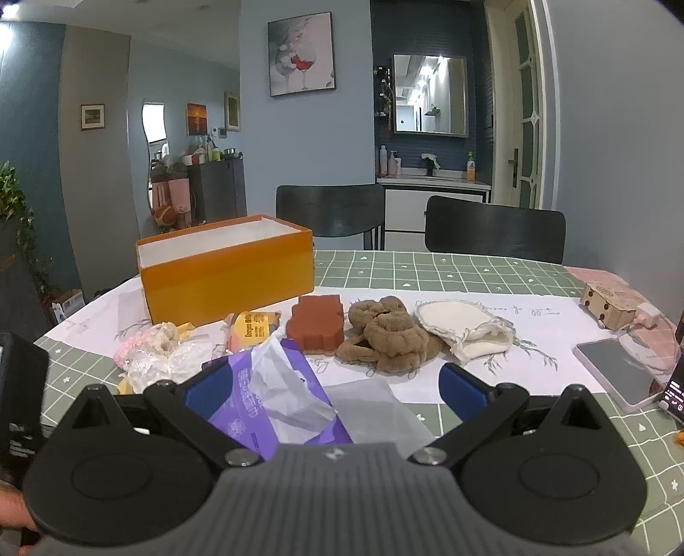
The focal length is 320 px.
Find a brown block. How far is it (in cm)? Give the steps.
Pixel: (316, 325)
Endpoints: (286, 324), (343, 324)
Size in the image = 343 - 286 = 57 px
Physical size ≈ 7.6 cm
Distance = focal length · physical size / size in the image = 320 · 7.6 / 57 = 42.7 cm
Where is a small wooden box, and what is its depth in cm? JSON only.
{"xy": [607, 300], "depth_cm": 41.7}
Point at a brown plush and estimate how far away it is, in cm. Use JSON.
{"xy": [385, 338], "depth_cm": 36.2}
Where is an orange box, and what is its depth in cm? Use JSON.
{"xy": [227, 274], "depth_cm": 47.7}
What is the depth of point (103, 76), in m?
1.617
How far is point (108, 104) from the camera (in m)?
1.787
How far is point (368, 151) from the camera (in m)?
1.911
